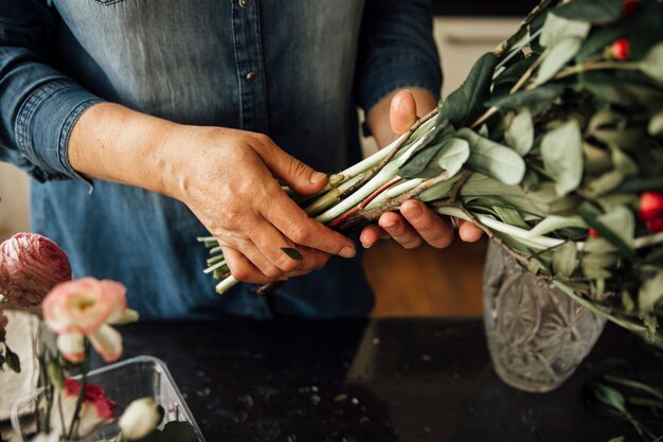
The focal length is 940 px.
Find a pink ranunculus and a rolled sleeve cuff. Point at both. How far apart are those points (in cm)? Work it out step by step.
Pink ranunculus: at (87, 317), depth ~ 62.7 cm
Rolled sleeve cuff: at (51, 127), depth ~ 98.2 cm
Offset in the image plane ~ 20.7 cm
Depth offset = 98.2 - 62.7 = 35.5 cm
Distance = sqrt(offset in the image plane**2 + depth offset**2) = sqrt(20.7**2 + 35.5**2) = 41.1 cm
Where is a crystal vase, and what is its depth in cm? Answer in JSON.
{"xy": [533, 326], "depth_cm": 103.5}
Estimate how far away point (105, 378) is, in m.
0.953
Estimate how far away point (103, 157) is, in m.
0.964
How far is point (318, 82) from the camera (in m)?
1.105
